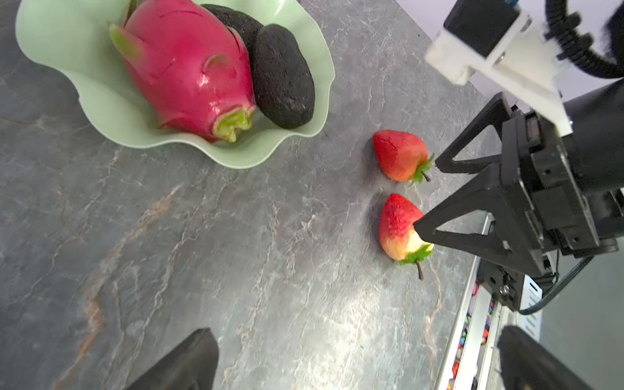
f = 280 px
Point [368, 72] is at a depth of 0.41 m.
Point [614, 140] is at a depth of 0.13 m.
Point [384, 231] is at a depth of 0.29 m.
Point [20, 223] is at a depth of 0.22 m.
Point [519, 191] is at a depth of 0.13 m.
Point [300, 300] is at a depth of 0.26 m.
